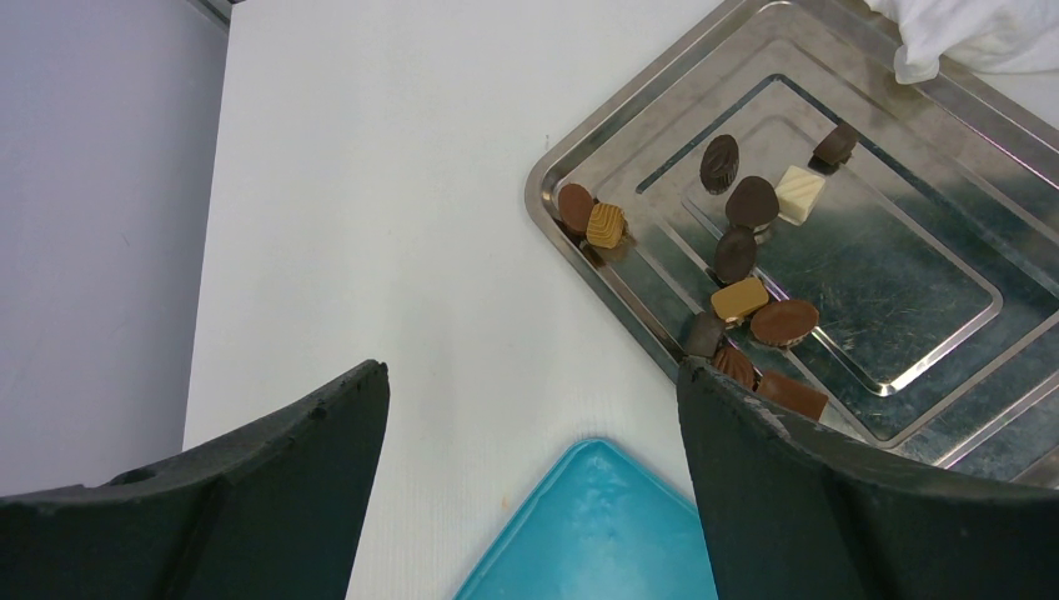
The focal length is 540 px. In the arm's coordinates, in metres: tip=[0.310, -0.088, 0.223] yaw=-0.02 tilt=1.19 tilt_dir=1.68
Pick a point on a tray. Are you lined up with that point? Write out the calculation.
Tray: pixel (921, 256)
Spot straight below the gripper: (631, 420)
Gap right in the image ≈ 0.176 m
Gap up in the image ≈ 0.090 m
Image right, in the arm's axes = (cos(yaw), sin(yaw)) = (cos(-0.02), sin(-0.02)) = (1.000, -0.020)
Image up, in the arm's axes = (-sin(yaw), cos(yaw)) = (0.020, 1.000)
Move = gap right × image right + gap up × image up = 0.176 × (1.000, -0.020) + 0.090 × (0.020, 1.000) = (0.178, 0.086) m
Goal = tip + move = (0.310, -0.088) + (0.178, 0.086) = (0.488, -0.002) m
Distance to move = √(0.178² + 0.086²) = 0.198 m
Lined up (within 0.02 m)? 0.198 ≥ 0.02, so no
